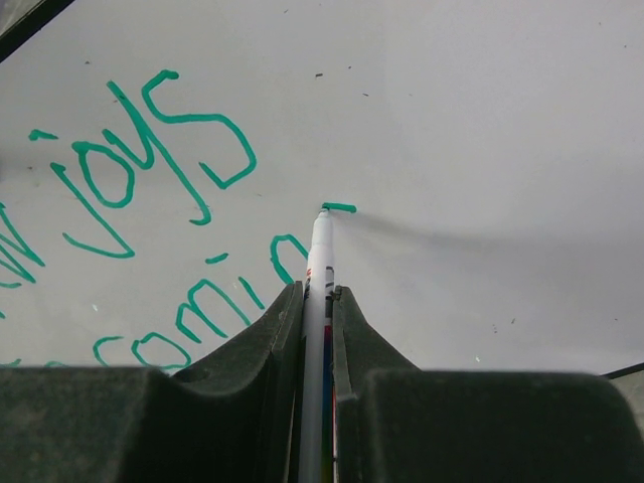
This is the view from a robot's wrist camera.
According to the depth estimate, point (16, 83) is 16.3 cm from the camera.
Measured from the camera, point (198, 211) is 19.3 cm away.
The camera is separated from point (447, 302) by 21.6 cm.
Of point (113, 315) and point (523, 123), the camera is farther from point (113, 315).
